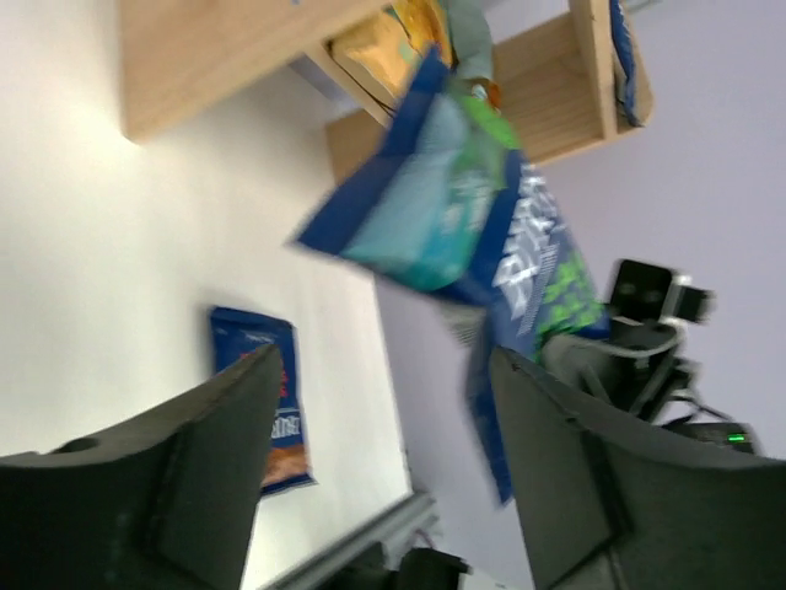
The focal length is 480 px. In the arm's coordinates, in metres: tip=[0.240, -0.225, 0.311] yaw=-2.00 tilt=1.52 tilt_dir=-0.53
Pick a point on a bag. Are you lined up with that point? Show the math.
Bag: pixel (238, 331)
Going straight down, the gripper lands: left of the picture
Gap right in the picture ≈ 0.183 m
Gap up in the picture ≈ 0.179 m
Picture right, in the arm's axes = (cos(yaw), sin(yaw)) = (cos(-2.00), sin(-2.00)) = (-0.416, -0.909)
Picture up, in the arm's axes = (-sin(yaw), cos(yaw)) = (0.909, -0.416)
Move = gap right × picture right + gap up × picture up = 0.183 × (-0.416, -0.909) + 0.179 × (0.909, -0.416) = (0.087, -0.241) m
New position = tip + move = (0.240, -0.225) + (0.087, -0.241) = (0.327, -0.466) m
Length of the move = √(0.087² + (-0.241)²) = 0.256 m
Lined up (within 0.02 m)? 0.256 ≥ 0.02, so no
